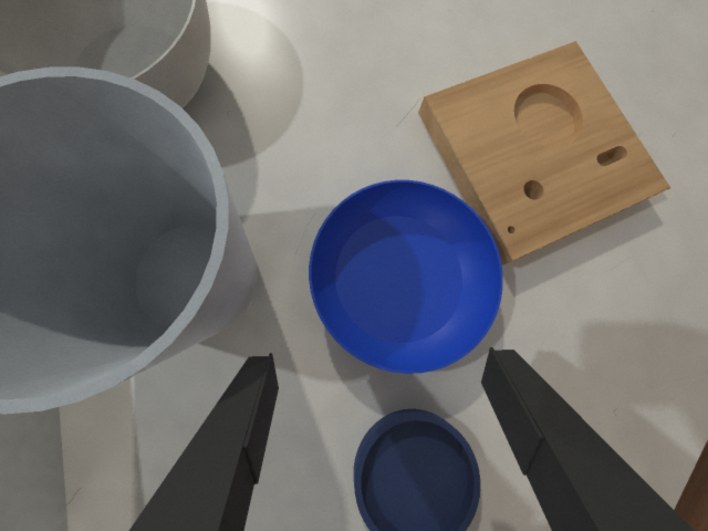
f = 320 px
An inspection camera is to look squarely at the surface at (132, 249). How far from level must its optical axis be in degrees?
9
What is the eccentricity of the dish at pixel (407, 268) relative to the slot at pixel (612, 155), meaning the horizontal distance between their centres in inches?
5.4
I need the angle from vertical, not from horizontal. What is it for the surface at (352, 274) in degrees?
90
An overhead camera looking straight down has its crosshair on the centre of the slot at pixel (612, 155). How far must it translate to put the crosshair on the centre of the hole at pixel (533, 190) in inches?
2.1
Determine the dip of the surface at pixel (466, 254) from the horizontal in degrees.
41
